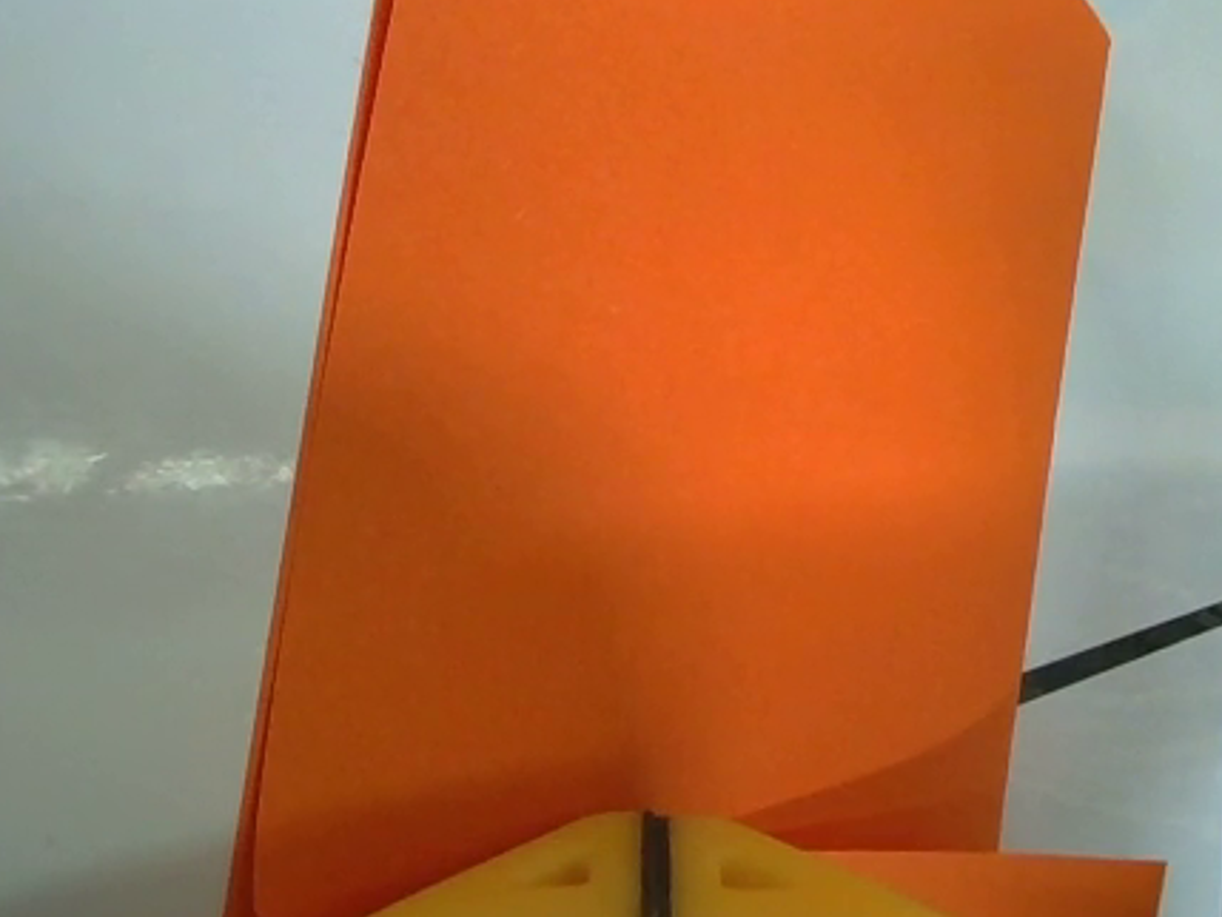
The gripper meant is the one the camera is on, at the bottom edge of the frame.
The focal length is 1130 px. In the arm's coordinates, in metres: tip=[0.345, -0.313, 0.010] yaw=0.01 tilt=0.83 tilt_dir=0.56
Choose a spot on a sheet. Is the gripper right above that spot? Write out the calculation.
Sheet: pixel (699, 286)
Where the gripper would land: (624, 858)
Gap right in the picture ≈ 0.007 m
Gap up in the picture ≈ 0.049 m
Picture right, in the arm's axes = (cos(yaw), sin(yaw)) = (cos(0.01), sin(0.01)) = (1.000, 0.010)
Picture up, in the arm's axes = (-sin(yaw), cos(yaw)) = (-0.010, 1.000)
Move = gap right * picture right + gap up * picture up = 0.007 * (1.000, 0.010) + 0.049 * (-0.010, 1.000) = (0.007, 0.049) m
New position = tip + move = (0.345, -0.313) + (0.007, 0.049) = (0.352, -0.264) m
Length of the move = sqrt(0.007^2 + 0.049^2) = 0.049 m
Lined up (within 0.02 m)? 0.049 >= 0.02, so no
